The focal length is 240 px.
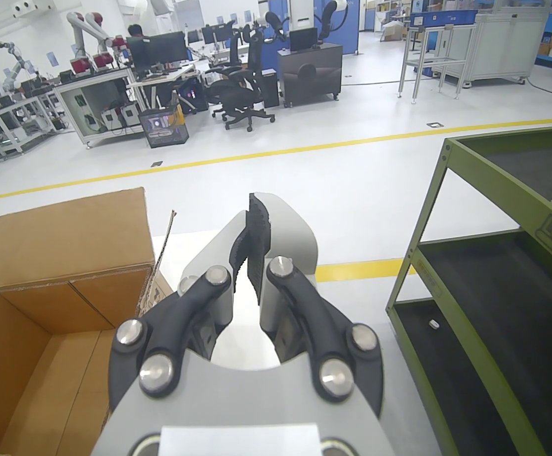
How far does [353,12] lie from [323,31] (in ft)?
7.826

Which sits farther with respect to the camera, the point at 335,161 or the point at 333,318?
the point at 335,161

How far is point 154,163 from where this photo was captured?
2.418 m

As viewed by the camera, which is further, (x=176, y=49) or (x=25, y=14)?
(x=25, y=14)

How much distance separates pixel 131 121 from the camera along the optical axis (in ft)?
9.678

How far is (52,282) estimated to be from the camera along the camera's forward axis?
345mm

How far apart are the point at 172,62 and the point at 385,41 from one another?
207.60 inches

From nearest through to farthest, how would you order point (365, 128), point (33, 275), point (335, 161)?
point (33, 275) → point (335, 161) → point (365, 128)

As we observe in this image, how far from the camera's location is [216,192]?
187.3 cm

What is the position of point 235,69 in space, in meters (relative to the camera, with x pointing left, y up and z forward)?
(0.497, 1.922, 2.705)

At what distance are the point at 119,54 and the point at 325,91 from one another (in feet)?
9.091

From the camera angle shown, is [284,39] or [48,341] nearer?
[48,341]

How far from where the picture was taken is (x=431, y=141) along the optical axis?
6.853 feet

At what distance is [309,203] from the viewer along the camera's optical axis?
64.83 inches

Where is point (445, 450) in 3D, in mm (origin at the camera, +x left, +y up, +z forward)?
(-451, -588, 636)

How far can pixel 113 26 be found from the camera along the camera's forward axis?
3964 mm

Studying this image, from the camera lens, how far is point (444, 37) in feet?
9.466

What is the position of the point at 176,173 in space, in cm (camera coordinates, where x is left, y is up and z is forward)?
(98.0, 51.8, 218.9)

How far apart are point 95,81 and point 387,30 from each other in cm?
623.4

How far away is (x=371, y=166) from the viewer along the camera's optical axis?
189.5 centimetres

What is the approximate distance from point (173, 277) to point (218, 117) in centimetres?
320.6

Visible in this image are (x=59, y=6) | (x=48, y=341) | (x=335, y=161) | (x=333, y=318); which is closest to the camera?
(x=333, y=318)

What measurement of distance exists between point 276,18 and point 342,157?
2054 mm
